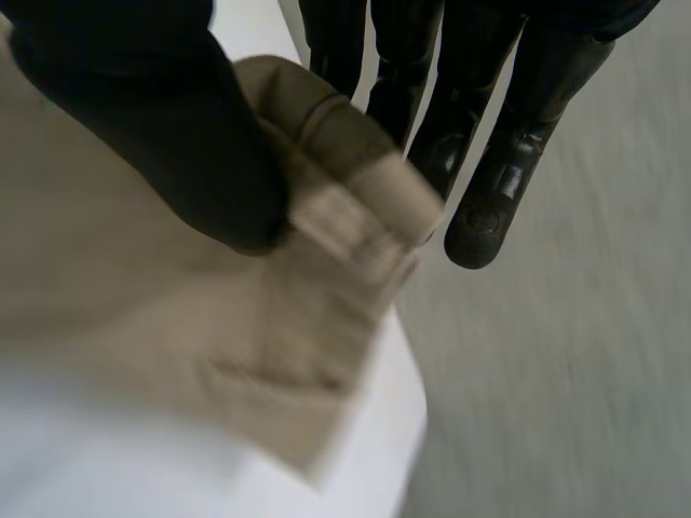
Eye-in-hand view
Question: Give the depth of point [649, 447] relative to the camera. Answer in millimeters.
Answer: Close to 567 millimeters.

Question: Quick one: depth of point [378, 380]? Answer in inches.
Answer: Looks like 20.7 inches.

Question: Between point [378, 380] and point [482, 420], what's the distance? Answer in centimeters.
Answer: Roughly 22.9 centimeters.

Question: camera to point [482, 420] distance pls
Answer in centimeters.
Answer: Depth: 64.7 centimeters.

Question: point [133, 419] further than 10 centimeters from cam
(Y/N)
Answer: Y

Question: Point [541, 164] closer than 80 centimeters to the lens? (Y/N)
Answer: Y

